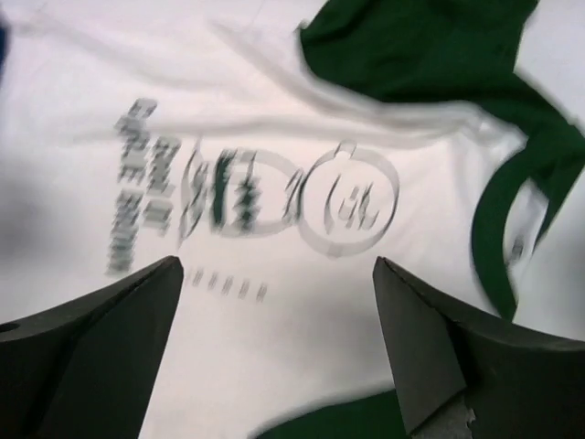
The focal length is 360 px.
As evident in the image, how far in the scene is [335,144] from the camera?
33.2 centimetres

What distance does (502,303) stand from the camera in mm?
294

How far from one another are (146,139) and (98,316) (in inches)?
13.22

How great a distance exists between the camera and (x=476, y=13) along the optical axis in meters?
0.288

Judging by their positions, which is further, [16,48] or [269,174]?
[16,48]

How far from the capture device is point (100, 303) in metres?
0.092

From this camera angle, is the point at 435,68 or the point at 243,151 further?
the point at 243,151

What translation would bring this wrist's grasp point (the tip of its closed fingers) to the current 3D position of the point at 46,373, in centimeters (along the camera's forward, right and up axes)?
(-8.2, -4.1, -1.2)

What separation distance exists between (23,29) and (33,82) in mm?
66

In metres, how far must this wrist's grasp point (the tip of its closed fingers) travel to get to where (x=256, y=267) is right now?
0.203

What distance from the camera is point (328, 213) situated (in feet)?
1.093

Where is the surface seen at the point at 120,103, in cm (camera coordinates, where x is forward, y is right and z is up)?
(39.1, -19.0, 13.3)

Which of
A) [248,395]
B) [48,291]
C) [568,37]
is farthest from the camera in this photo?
[48,291]

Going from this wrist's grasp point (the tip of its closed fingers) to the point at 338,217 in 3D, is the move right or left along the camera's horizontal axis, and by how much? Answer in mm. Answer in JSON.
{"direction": "right", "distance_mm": 49}

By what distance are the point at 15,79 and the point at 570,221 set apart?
604mm

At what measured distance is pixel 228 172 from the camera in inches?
14.10

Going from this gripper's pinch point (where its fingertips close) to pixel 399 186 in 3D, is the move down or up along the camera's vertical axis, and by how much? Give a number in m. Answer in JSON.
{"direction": "up", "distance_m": 0.051}

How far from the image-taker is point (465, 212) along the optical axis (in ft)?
0.996

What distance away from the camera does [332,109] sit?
332mm

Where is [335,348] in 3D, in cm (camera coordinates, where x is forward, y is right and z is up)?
(33.0, 4.0, -11.4)

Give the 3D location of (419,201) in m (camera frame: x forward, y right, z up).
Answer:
(0.313, 0.111, 0.020)

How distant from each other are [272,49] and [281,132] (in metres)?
0.081

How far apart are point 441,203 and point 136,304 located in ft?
0.889

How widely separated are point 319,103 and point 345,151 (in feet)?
0.171

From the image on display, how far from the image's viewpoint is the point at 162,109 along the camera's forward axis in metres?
0.377

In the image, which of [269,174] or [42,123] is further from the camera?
[42,123]

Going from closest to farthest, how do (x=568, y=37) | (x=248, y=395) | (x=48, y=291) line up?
1. (x=568, y=37)
2. (x=248, y=395)
3. (x=48, y=291)
